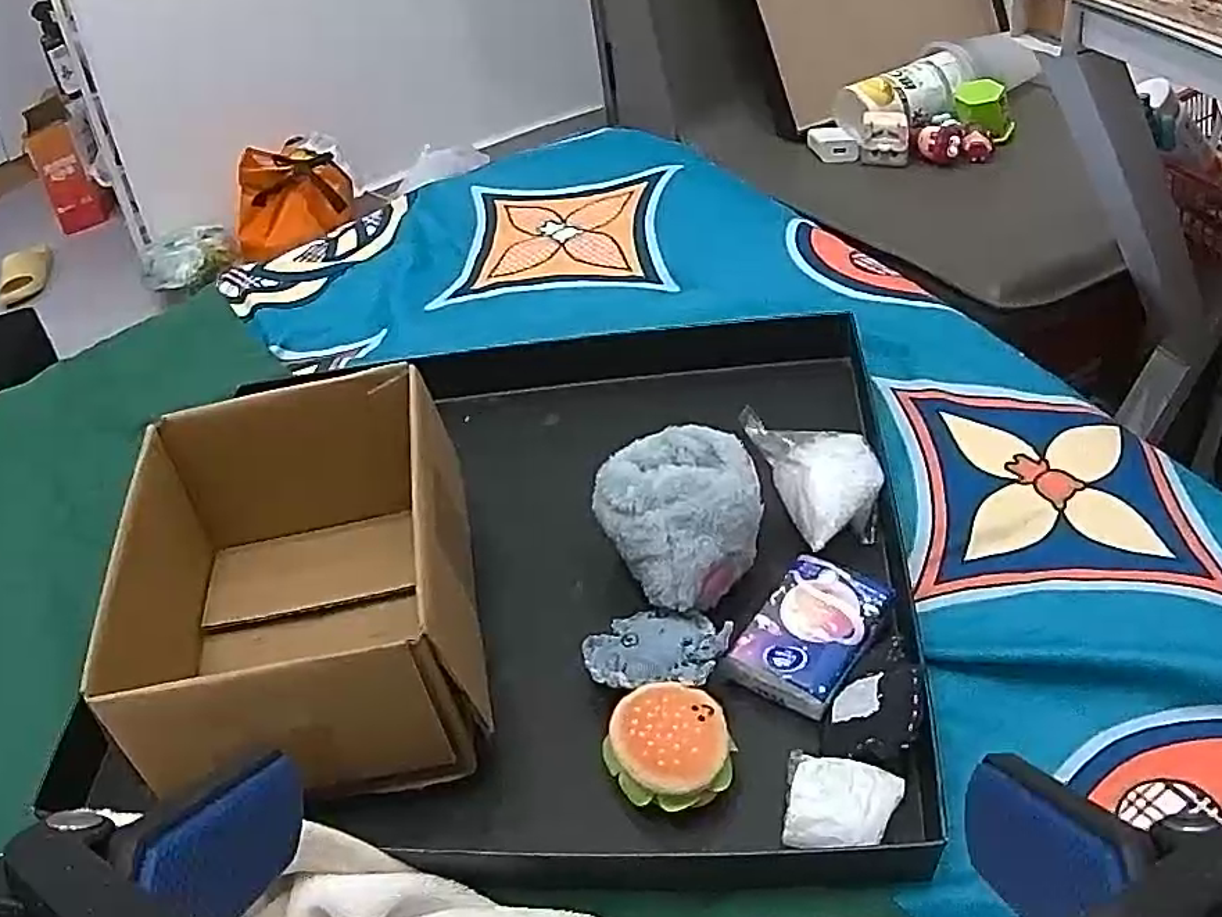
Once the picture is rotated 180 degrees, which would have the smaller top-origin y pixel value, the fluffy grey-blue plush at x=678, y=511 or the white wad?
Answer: The white wad
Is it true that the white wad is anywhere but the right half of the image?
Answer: No
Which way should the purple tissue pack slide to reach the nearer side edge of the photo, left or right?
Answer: Right
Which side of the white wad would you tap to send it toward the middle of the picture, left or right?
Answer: Right
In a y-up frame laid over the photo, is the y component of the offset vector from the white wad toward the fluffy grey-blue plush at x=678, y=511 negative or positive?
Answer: Positive
